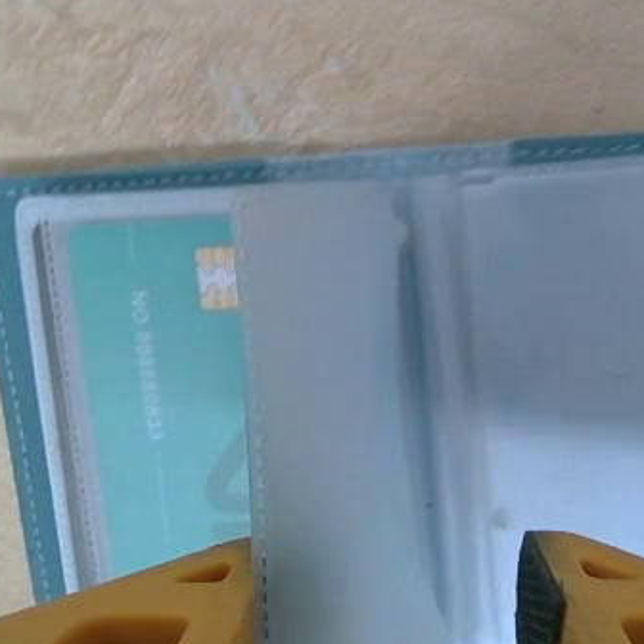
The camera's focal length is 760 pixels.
> Taking leftward in the camera view as positive, is the sideways position of the teal-green credit card near 148,397 minus that of the gripper negative or positive?
Options: positive | negative
positive
> From the camera's view, which way should the gripper move to get away from the teal-green credit card near 148,397: left or right?
Options: left | right
right
